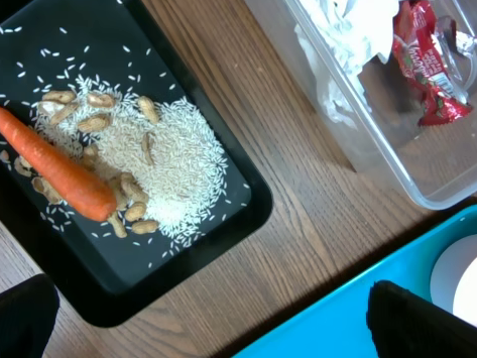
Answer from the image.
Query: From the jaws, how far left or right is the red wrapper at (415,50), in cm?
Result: right 15.7
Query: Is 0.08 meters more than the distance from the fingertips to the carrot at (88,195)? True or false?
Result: False.
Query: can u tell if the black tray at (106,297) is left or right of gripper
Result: left
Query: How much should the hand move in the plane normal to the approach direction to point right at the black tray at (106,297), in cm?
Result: left 10.0, down 16.2
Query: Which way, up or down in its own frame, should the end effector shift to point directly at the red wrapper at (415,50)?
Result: up
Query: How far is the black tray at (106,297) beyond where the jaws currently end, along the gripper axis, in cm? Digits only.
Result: 15.2
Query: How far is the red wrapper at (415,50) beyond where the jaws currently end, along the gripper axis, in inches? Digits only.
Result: 7.9
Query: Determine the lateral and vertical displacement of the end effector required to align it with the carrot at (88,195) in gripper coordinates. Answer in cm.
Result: left 10.1, down 5.6
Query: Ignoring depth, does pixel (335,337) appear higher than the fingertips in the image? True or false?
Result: False.
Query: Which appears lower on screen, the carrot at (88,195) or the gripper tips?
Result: The gripper tips.
